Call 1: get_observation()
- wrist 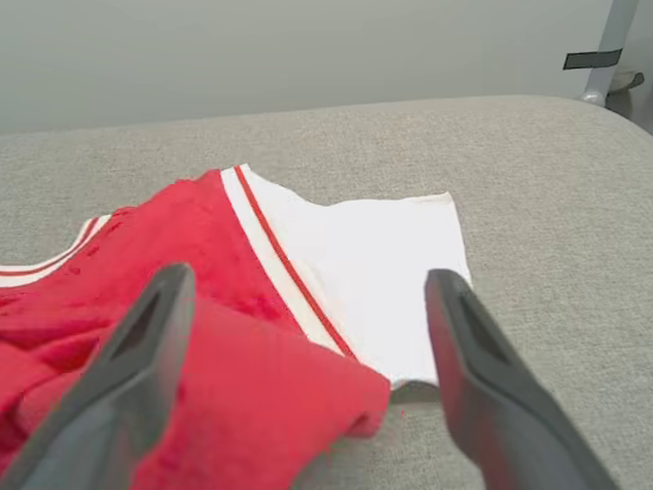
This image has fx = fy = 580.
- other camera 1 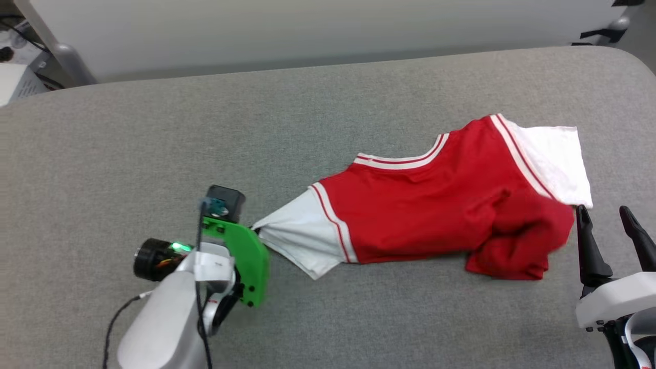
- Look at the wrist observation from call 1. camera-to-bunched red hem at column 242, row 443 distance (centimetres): 19.1
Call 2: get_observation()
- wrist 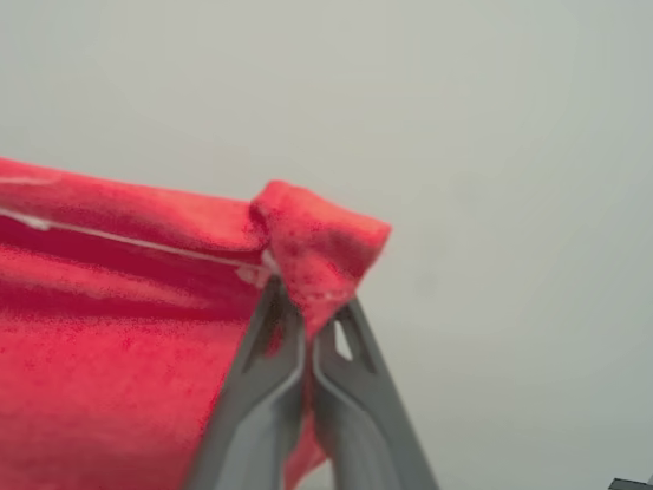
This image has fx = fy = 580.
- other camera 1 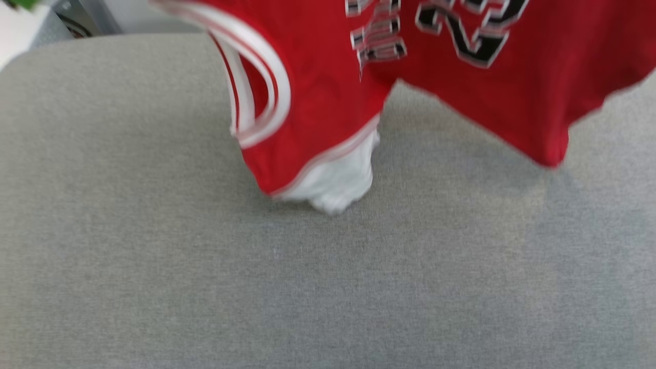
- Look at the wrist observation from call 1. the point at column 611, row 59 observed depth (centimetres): 69.4
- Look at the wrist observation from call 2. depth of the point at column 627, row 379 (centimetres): 60.7
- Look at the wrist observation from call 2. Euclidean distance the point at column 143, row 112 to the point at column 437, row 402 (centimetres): 42.7
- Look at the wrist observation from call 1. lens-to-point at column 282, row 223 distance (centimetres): 30.4
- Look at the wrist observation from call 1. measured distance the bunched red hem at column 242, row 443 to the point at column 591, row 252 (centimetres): 22.6
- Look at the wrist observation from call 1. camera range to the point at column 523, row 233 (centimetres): 33.3
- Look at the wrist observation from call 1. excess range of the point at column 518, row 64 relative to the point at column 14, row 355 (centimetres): 45.8
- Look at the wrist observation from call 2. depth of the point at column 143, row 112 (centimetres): 49.6
